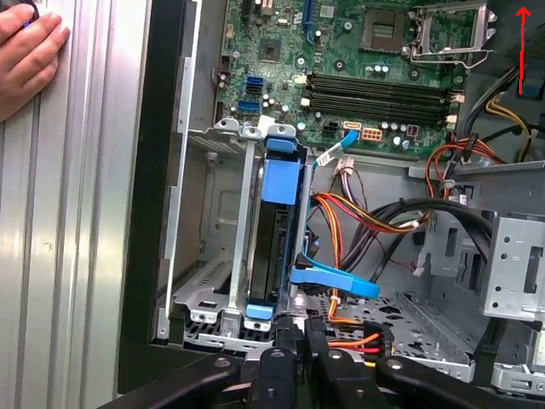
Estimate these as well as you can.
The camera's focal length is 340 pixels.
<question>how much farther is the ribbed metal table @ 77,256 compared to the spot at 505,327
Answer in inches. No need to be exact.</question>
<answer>about 7in</answer>
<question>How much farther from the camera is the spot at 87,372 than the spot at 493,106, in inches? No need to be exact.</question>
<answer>about 4in</answer>
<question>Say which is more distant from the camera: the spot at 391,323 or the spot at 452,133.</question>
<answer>the spot at 452,133</answer>
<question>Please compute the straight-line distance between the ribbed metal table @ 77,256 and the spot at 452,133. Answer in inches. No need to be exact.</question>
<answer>about 17in</answer>
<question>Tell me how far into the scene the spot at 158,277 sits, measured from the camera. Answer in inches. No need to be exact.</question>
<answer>about 8in</answer>
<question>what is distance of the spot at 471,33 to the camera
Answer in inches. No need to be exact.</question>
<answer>about 13in</answer>
